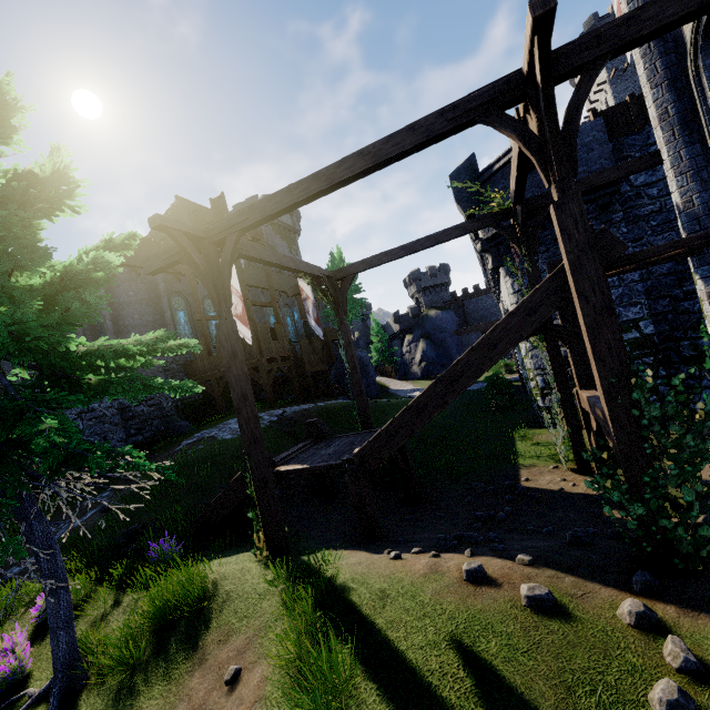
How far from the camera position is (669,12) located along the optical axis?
4180 mm

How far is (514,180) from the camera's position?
7832 mm

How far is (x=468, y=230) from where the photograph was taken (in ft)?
34.8

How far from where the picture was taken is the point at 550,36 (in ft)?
13.4

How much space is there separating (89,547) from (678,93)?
17.5 metres

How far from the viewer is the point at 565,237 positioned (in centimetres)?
474

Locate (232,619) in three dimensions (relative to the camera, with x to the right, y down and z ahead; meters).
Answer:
(-1.83, 3.94, 5.29)

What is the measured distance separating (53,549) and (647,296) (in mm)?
17161

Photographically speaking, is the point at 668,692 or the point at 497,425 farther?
the point at 497,425

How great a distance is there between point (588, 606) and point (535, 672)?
1.18 meters

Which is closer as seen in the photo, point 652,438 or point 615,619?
point 615,619

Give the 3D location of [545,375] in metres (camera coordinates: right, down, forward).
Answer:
(7.83, 0.84, 14.60)

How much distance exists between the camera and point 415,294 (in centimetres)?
6209

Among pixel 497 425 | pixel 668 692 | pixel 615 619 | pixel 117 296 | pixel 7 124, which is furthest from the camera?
pixel 117 296

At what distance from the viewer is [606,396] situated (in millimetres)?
4684

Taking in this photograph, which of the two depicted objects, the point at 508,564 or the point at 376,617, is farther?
the point at 508,564

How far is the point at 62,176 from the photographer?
17.1 ft

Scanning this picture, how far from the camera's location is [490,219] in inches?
407

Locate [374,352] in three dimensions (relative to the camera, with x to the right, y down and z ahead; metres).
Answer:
(3.14, -0.45, 57.34)

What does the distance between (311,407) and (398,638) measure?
52.2 ft

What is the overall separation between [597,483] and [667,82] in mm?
8465

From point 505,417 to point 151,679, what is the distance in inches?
674

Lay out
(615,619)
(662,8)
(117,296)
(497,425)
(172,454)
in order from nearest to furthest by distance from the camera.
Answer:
(615,619)
(662,8)
(172,454)
(497,425)
(117,296)
